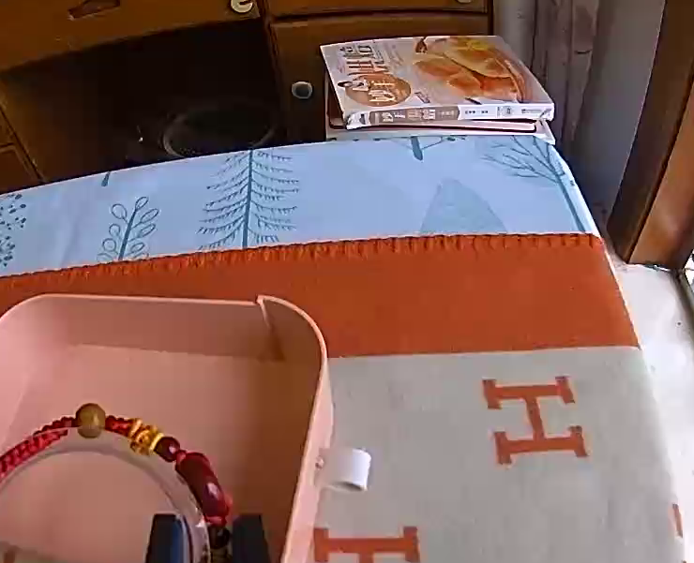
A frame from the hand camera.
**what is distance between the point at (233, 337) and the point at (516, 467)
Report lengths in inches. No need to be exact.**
about 6in

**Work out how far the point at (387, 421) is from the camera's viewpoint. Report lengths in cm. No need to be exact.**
about 26cm

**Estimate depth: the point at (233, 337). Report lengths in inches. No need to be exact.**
about 11in

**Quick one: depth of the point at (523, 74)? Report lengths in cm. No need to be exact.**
about 64cm

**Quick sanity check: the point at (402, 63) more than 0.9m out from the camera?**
nope

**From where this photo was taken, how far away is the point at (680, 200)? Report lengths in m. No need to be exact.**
about 0.69m

